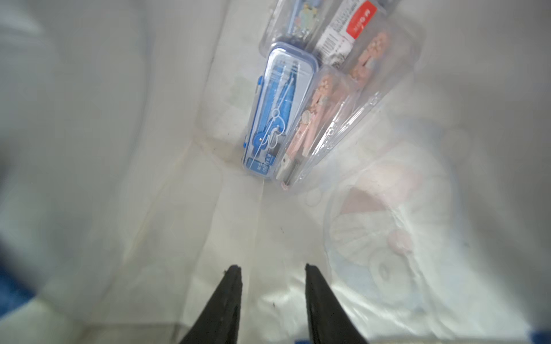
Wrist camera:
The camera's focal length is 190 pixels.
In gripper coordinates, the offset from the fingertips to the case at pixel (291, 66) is 0.6 inches right, 3.5 inches up and 5.2 inches forward.
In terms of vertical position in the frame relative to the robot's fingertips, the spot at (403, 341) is further down.
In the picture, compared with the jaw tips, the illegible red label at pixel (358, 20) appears higher.
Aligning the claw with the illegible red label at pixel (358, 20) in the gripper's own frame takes 2.7 inches right and 4.7 inches up.
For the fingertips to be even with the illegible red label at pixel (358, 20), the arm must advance 5.1 inches.
